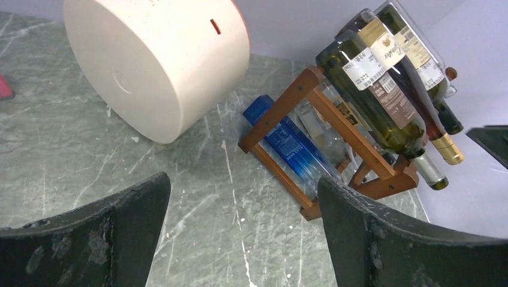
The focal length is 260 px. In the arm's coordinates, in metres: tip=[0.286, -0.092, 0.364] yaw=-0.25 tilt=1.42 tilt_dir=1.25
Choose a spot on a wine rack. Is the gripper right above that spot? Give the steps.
Wine rack: at (397, 179)
Going straight down, the gripper lands at: (156, 248)
Error right in the image ≈ 0.286 m
Error up in the image ≈ 0.083 m
Image right, in the arm's axes = (cos(yaw), sin(yaw)) = (cos(-0.25), sin(-0.25)) = (0.969, -0.247)
Image up, in the arm's axes = (-sin(yaw), cos(yaw)) = (0.247, 0.969)
Move = error right × image right + error up × image up = 0.286 × (0.969, -0.247) + 0.083 × (0.247, 0.969) = (0.298, 0.010) m
Goal = tip + move = (0.286, -0.092) + (0.298, 0.010) = (0.584, -0.082) m
Length of the move = √(0.298² + 0.010²) = 0.298 m
Lined up (within 0.02 m)? 0.298 ≥ 0.02, so no
